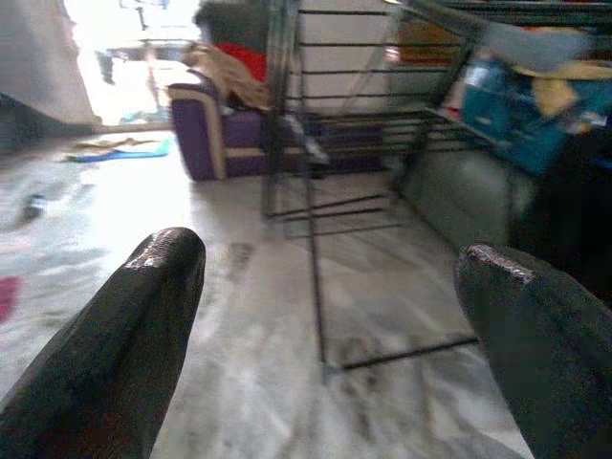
Query: Work out how far the spot at (185,445) is from the camera's viewpoint. (in cm)
Result: 83.6 centimetres from the camera.
Query: What is the depth value of the spot at (492,335)? (in cm)
Result: 8.5 centimetres, roughly.
Query: Estimate the true distance between the spot at (501,436) and the spot at (176,238). (in cm)
Result: It's about 102.4 centimetres.
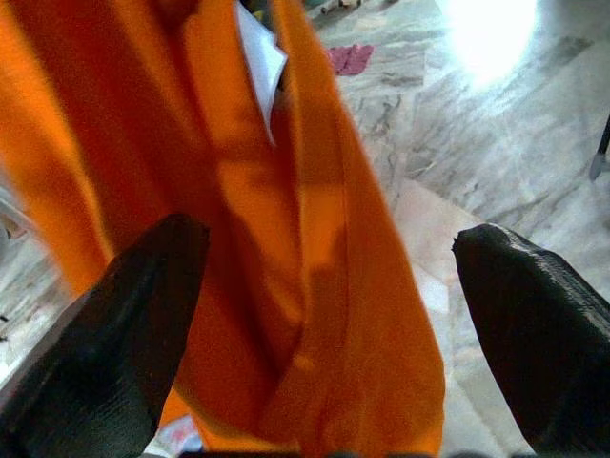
Query: Work out how far the spot at (524,252) is from the camera's viewpoint. (in cm)
Result: 7.8 centimetres from the camera.
Query: What is the depth value of the spot at (531,423)? (in cm)
Result: 7.2 centimetres, roughly.
Query: Estimate the true distance between the spot at (305,300) and the spot at (514,252). (in cm)
Result: It's about 6.0 centimetres.
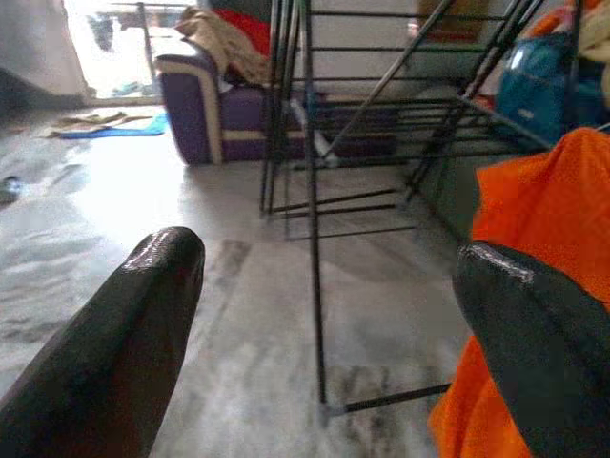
Query: Work out how far the spot at (485,59) is from the camera's viewpoint. (in cm)
Result: 109.1 centimetres from the camera.
Query: What is the depth value of the spot at (294,429)? (in cm)
Result: 81.3 centimetres, roughly.
Query: Estimate the true distance between the spot at (446,108) and the spot at (485,59). (in cm)
Result: It's about 16.4 centimetres.
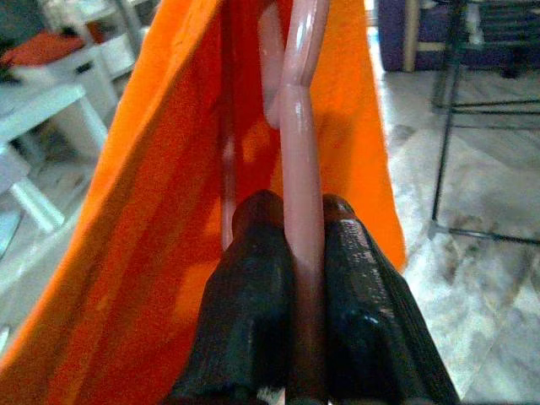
Query: Work out how far the spot at (432,226) is from the camera's viewpoint. (in cm)
Result: 108.8 centimetres from the camera.
Query: What is the depth value of the spot at (516,376)? (in cm)
Result: 78.2 centimetres, roughly.
Query: Estimate the true distance between the spot at (516,376) and the spot at (329,296). (in cm)
Result: It's about 99.0 centimetres.
